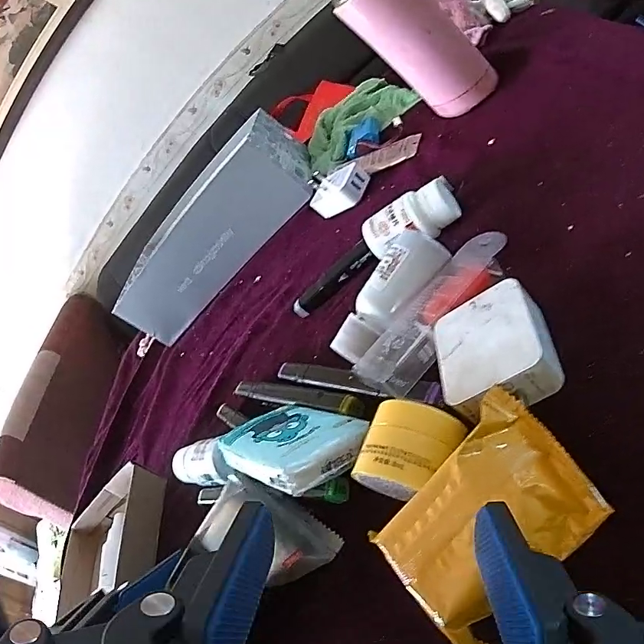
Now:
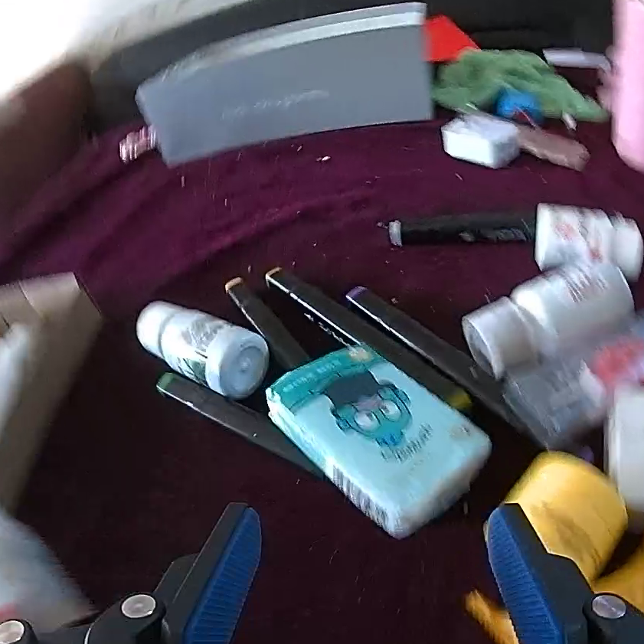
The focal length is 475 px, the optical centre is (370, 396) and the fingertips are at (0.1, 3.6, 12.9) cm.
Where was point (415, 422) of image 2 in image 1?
[308, 426]
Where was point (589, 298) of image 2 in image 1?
[395, 270]
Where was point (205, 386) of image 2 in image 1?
[218, 483]
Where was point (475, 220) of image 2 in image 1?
[343, 262]
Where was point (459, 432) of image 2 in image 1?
[341, 423]
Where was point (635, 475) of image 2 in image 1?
[455, 379]
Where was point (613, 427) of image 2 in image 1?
[438, 353]
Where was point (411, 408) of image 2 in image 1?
[308, 420]
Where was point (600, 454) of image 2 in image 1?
[439, 379]
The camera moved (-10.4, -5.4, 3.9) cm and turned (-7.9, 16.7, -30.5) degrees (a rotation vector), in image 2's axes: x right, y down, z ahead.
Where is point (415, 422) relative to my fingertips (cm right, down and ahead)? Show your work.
Match in image 1: (308, 426)
Lens distortion: small
With the camera's turn undone = (308, 426) rotated by (7.9, -16.7, 30.5) degrees = (174, 285)
Disparity in x = 174 - 415 = -241 px
Pixels from centre = 174 - 370 = -196 px
Depth = (focal length * move right - pixels from centre * move ahead) / disparity = (475 * (-10.4) - (-196) * 3.9) / (-241) = (-4940 - (-764.4)) / (-241) = -4175.6 / (-241) = 17.3 cm
Right of the camera = (x - centre x) * depth / focal length = (415 - 370) * 17.3 / 475 = 1.6 cm
Down from the camera = (y - centre y) * depth / focal length = (422 - 396) * 17.3 / 475 = 0.9 cm
Offset = (right, down, depth) - fingertips = (1.6, 0.9, 17.3) - (0.1, 3.6, 12.9) = (1.5, -2.7, 4.4) cm
Between the fingers? no
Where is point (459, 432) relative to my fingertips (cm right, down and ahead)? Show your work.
Match in image 1: (341, 423)
Lens distortion: small
With the camera's turn undone = (341, 423) rotated by (7.9, -16.7, 30.5) degrees = (209, 302)
Disparity in x = 209 - 459 = -250 px
Pixels from centre = 209 - 370 = -161 px
Depth = (focal length * move right - pixels from centre * move ahead) / disparity = (475 * (-10.4) - (-161) * 3.9) / (-250) = (-4940 - (-627.9)) / (-250) = -4312.1 / (-250) = 17.2 cm
Right of the camera = (x - centre x) * depth / focal length = (459 - 370) * 17.2 / 475 = 3.2 cm
Down from the camera = (y - centre y) * depth / focal length = (432 - 396) * 17.2 / 475 = 1.3 cm
Offset = (right, down, depth) - fingertips = (3.2, 1.3, 17.2) - (0.1, 3.6, 12.9) = (3.1, -2.3, 4.3) cm
Between the fingers? no
